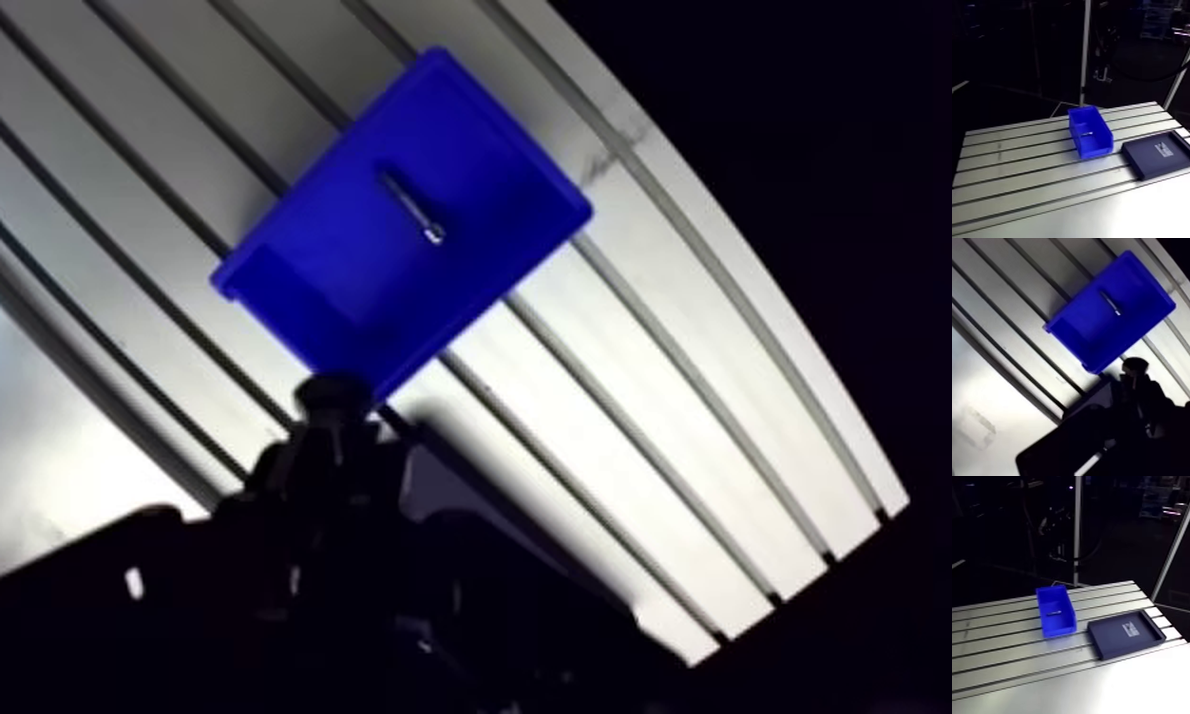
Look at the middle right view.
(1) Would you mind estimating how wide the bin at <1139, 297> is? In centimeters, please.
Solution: 10.1 cm.
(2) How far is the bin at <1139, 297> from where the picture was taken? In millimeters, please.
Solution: 378 mm.
